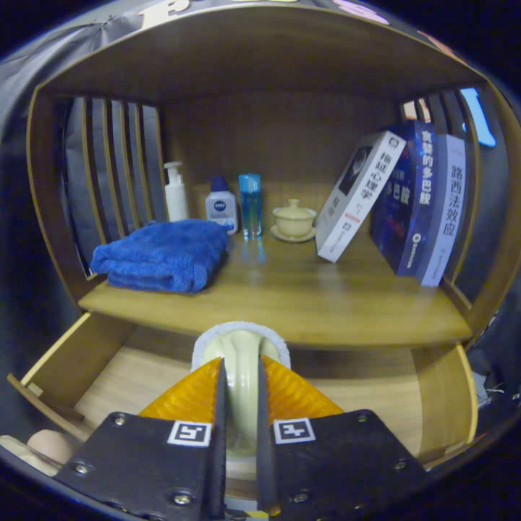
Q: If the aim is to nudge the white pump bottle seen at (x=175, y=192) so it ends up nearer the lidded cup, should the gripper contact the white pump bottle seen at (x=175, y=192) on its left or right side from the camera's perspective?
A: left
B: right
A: A
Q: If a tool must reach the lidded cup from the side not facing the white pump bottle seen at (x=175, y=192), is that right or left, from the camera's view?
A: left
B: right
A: B
